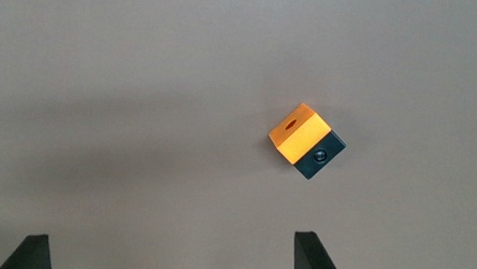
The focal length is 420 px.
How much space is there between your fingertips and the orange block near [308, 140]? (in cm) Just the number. 42.9
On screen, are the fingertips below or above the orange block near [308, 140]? below
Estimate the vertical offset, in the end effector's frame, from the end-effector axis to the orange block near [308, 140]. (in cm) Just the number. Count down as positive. 5.6
